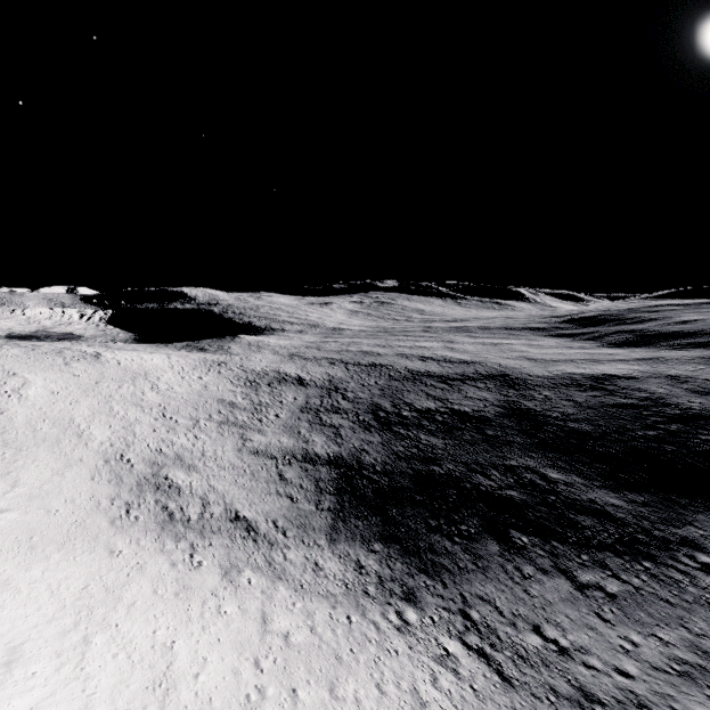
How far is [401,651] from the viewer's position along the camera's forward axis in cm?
2320

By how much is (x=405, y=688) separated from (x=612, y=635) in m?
13.6

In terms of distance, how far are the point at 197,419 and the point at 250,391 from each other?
14707 mm

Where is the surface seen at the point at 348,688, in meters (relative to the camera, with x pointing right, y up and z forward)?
(-0.37, -18.45, 20.10)

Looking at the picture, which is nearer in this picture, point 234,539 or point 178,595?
point 178,595

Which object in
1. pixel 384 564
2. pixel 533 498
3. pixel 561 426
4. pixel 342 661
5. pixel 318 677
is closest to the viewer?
pixel 318 677

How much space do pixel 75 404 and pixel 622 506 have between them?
62.1 meters

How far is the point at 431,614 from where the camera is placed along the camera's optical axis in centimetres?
2625

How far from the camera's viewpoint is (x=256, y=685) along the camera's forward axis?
19.3 metres

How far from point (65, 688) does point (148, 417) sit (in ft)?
118

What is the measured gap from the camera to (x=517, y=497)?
38.3 metres

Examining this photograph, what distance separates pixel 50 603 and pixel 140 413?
1188 inches

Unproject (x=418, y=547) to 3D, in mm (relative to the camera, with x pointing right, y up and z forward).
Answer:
(5811, -17602, 33157)

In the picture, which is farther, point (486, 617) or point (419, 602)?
point (419, 602)

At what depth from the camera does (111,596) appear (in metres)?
24.0

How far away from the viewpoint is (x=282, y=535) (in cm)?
3483

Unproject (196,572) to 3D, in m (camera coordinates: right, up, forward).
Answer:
(-12.35, -17.08, 28.48)

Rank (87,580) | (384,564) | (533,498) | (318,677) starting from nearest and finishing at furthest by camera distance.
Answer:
(318,677), (87,580), (384,564), (533,498)

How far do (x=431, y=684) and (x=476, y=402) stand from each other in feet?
154

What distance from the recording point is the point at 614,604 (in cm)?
2511

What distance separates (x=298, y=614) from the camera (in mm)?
25600

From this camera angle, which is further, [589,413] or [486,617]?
[589,413]

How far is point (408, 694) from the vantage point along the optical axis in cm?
2012
